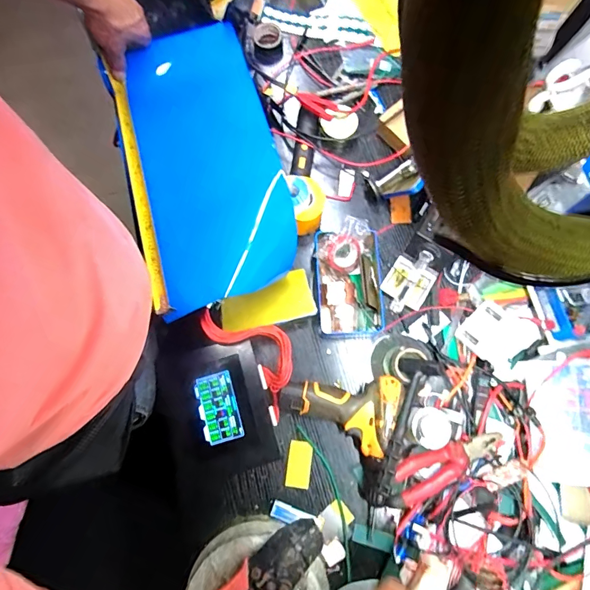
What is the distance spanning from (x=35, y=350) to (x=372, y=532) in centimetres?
54.7

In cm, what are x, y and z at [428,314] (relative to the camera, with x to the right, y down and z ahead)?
(22.4, 3.3, 68.9)

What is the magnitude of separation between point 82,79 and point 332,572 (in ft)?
7.164

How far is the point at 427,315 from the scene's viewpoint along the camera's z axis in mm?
688

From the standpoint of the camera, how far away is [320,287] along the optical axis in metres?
0.656

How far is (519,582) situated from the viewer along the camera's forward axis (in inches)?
22.88

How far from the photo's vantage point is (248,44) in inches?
31.55

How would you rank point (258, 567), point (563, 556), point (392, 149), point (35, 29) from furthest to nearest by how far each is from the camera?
point (35, 29) → point (392, 149) → point (563, 556) → point (258, 567)

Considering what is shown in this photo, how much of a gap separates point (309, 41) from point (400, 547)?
906 millimetres

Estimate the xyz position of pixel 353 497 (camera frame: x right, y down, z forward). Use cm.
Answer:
(9.0, 31.1, 63.0)

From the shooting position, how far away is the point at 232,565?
0.533m

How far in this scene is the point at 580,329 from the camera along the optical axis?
58.8 cm

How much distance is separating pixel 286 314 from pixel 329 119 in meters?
0.360

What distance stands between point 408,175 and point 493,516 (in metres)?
0.549

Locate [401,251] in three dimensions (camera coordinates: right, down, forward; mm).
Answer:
(182, -75, 704)

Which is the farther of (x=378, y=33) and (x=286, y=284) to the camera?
(x=378, y=33)

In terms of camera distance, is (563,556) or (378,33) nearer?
(563,556)

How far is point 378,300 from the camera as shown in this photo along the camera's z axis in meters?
0.670

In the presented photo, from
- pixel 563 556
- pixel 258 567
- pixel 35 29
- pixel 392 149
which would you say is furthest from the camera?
pixel 35 29

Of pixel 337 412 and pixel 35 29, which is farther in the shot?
pixel 35 29

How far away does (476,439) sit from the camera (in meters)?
0.609

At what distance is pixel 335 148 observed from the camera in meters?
0.770

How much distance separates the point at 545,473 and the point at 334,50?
831mm
